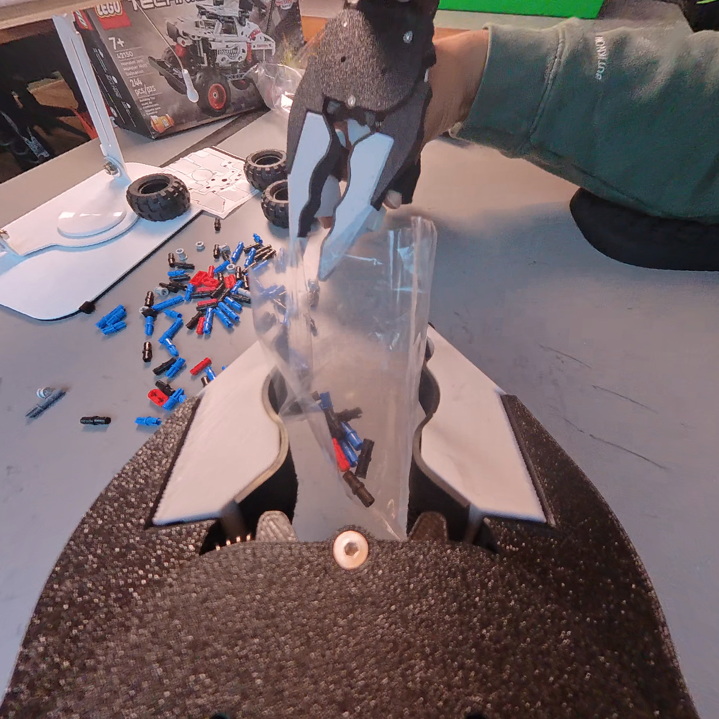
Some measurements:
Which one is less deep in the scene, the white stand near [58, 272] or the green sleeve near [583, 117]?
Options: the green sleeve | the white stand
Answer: the green sleeve
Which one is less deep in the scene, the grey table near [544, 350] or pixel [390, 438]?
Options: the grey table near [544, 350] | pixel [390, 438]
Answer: pixel [390, 438]
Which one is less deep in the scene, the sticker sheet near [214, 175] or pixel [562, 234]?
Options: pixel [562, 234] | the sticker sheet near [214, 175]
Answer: pixel [562, 234]
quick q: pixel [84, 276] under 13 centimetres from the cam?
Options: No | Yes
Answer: No
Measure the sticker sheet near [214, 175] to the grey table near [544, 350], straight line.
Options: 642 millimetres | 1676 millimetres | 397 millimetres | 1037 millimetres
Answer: 397 millimetres
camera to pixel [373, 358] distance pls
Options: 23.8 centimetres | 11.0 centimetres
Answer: 11.0 centimetres
